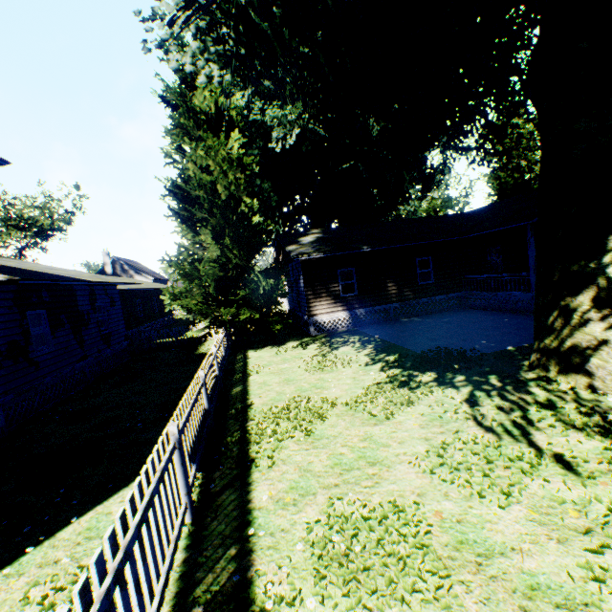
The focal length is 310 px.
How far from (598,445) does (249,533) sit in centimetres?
561

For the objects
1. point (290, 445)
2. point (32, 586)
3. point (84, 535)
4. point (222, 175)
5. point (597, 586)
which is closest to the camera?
point (597, 586)

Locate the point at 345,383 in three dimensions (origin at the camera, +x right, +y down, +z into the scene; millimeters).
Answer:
(1204, 2364, 9281)

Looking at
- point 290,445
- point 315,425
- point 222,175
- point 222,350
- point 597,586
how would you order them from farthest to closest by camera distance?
1. point 222,175
2. point 222,350
3. point 315,425
4. point 290,445
5. point 597,586

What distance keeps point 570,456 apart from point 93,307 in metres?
18.2

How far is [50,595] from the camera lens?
3.69 meters

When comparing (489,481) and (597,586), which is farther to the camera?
(489,481)

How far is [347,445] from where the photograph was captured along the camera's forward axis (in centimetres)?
598

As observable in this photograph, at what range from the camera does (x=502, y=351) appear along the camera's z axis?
10.2m

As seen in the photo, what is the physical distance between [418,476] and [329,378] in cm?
529

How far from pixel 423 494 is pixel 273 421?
3890mm

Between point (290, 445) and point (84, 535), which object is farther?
point (290, 445)

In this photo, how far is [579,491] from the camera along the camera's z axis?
4105 mm

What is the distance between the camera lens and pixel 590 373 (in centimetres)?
674

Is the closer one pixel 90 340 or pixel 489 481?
pixel 489 481

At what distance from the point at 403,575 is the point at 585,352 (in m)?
6.62

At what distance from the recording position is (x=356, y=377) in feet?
31.9

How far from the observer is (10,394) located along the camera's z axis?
371 inches

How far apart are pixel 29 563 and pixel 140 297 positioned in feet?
92.9

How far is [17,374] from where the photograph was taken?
9844 millimetres

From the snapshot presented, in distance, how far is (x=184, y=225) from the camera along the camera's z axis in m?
16.1

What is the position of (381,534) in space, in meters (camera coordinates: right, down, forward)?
(0.94, 2.86, 3.84)

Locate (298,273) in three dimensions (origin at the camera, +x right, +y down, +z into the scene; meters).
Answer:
(-0.43, -1.98, 18.36)
